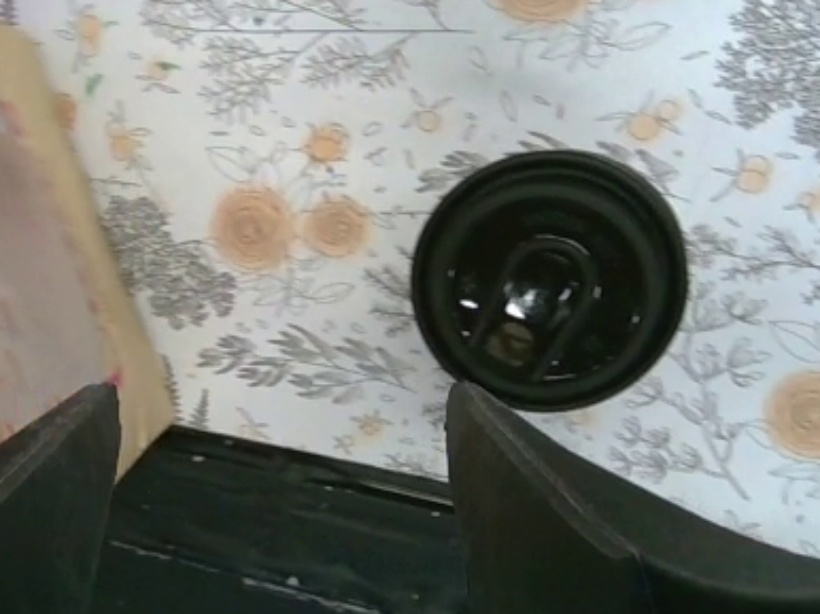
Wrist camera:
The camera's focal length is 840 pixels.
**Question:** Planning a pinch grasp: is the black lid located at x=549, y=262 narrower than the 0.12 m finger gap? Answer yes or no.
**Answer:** Yes

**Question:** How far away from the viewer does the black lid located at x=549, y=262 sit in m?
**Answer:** 0.266 m.

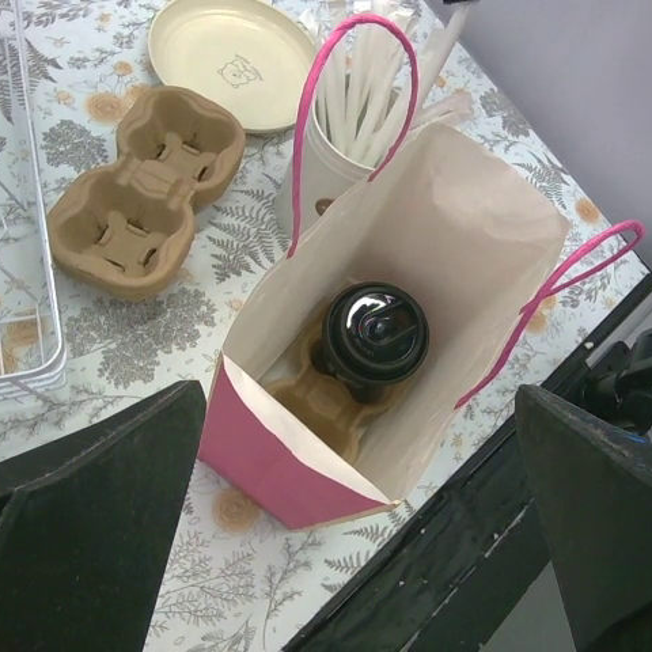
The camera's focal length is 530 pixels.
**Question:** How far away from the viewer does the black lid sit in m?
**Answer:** 0.428 m.

